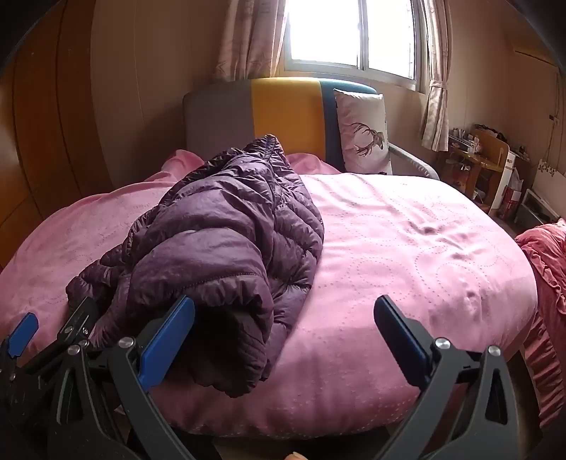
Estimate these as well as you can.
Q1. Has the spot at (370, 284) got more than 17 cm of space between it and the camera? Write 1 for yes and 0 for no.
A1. 1

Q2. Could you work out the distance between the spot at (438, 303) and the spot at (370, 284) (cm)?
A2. 11.5 cm.

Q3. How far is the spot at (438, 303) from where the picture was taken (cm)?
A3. 25.9 cm.

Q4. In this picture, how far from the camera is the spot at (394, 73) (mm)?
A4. 1210 mm.

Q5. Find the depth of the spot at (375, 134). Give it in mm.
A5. 1034 mm.

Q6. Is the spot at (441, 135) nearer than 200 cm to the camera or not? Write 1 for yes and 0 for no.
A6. 1

